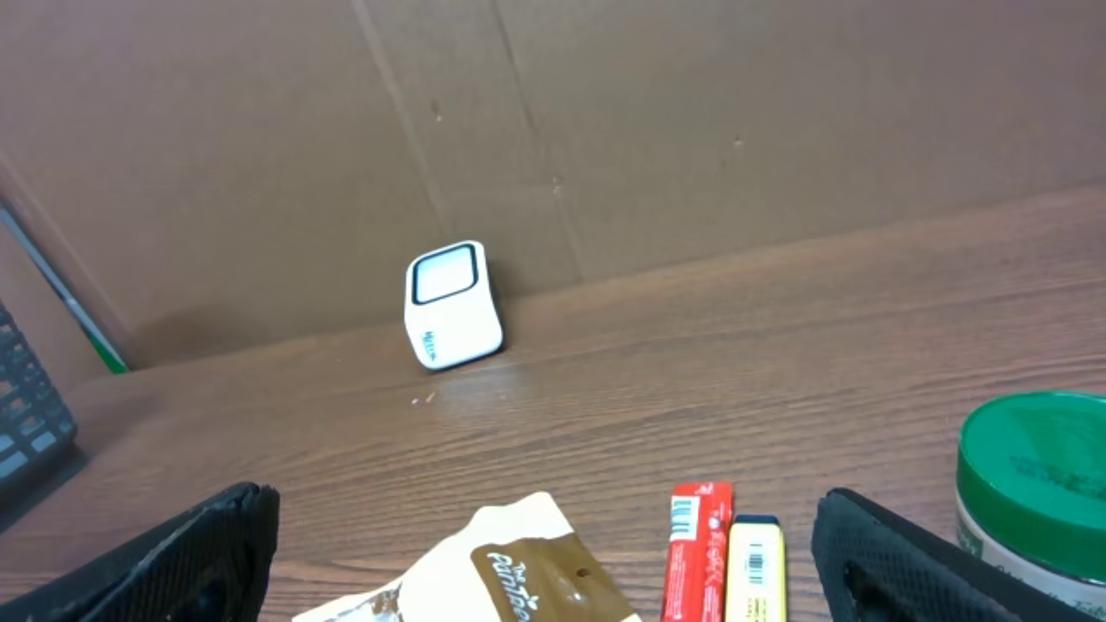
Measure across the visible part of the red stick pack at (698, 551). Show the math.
Physical size ≈ 2.8 cm
Opposite edges: (669, 549), (725, 554)
Size in the image = √((725 − 669)² + (554 − 549)²) = 56 px
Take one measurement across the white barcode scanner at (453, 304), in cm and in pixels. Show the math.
Physical size ≈ 8.7 cm
Opposite edges: (405, 316), (491, 296)
Size in the image = √((491 − 405)² + (316 − 296)²) = 88 px
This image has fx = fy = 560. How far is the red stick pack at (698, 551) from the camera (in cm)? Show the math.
Distance from the camera = focal length × physical size / size in the image = 560 × 2.8 / 56 = 28.0 cm
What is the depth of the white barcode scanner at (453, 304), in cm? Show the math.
Distance from the camera = focal length × physical size / size in the image = 560 × 8.7 / 88 = 55.4 cm
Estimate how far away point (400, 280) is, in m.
0.716
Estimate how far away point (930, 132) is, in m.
0.497
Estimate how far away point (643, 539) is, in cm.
30.8
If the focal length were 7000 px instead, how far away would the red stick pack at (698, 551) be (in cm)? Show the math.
Distance from the camera = focal length × physical size / size in the image = 7000 × 2.8 / 56 = 350.0 cm
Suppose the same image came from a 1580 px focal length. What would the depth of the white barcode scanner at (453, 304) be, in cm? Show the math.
Distance from the camera = focal length × physical size / size in the image = 1580 × 8.7 / 88 = 156.2 cm
